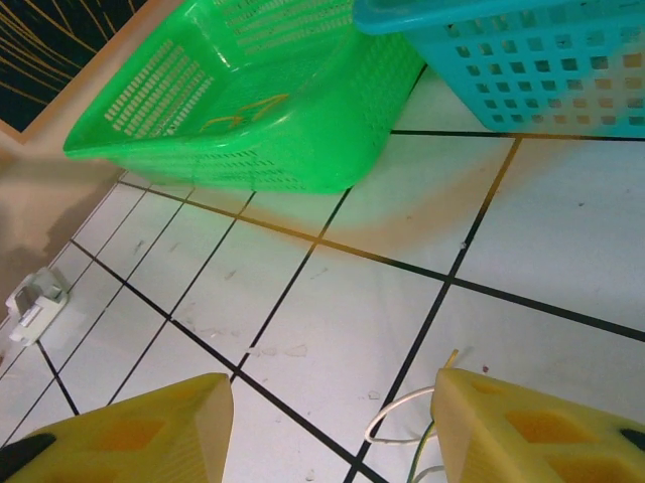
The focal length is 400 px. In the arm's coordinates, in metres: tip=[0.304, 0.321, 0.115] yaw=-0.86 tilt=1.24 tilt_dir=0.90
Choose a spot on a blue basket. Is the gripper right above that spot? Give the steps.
Blue basket: pixel (551, 65)
Going straight down, the gripper lands at: (458, 474)
Error right in the picture ≈ 0.092 m
Error up in the picture ≈ 0.130 m
Picture right, in the arm's axes = (cos(yaw), sin(yaw)) = (cos(-0.86), sin(-0.86)) = (0.652, -0.758)
Picture up, in the arm's axes = (-sin(yaw), cos(yaw)) = (0.758, 0.652)
Move = error right · picture right + error up · picture up = 0.092 · (0.652, -0.758) + 0.130 · (0.758, 0.652) = (0.159, 0.015) m
Target = tip + move = (0.304, 0.321) + (0.159, 0.015) = (0.463, 0.336) m
Length of the move = √(0.159² + 0.015²) = 0.160 m
Lined up (within 0.02 m)? 0.160 ≥ 0.02, so no
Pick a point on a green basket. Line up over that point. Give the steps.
Green basket: pixel (256, 95)
Going straight down, the gripper lands at: (458, 474)
Error right in the picture ≈ -0.129 m
Error up in the picture ≈ 0.390 m
Picture right, in the arm's axes = (cos(yaw), sin(yaw)) = (cos(-0.86), sin(-0.86)) = (0.652, -0.758)
Picture up, in the arm's axes = (-sin(yaw), cos(yaw)) = (0.758, 0.652)
Move = error right · picture right + error up · picture up = -0.129 · (0.652, -0.758) + 0.390 · (0.758, 0.652) = (0.212, 0.352) m
Target = tip + move = (0.304, 0.321) + (0.212, 0.352) = (0.516, 0.673) m
Length of the move = √(0.212² + 0.352²) = 0.411 m
Lined up to begin with (within 0.02 m)? 0.411 ≥ 0.02, so no
